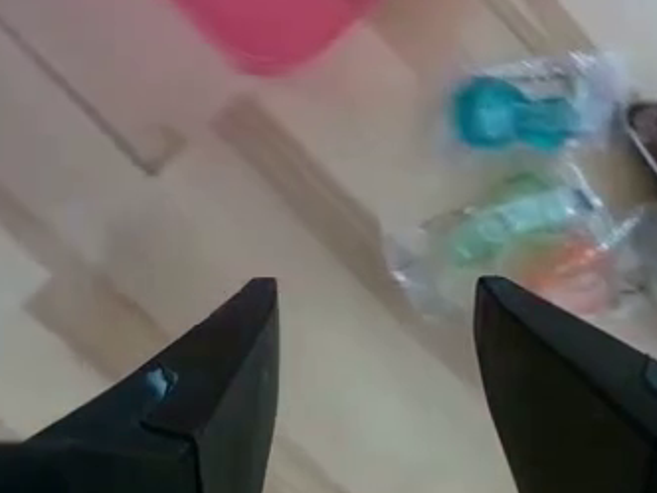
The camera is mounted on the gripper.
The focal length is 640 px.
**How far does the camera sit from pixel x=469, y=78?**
Around 22.1 cm

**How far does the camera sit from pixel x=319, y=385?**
Around 22.4 cm

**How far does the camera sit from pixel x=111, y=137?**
Around 21.0 cm

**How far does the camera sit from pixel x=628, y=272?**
Around 23.4 cm

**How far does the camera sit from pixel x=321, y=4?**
Around 21.4 cm

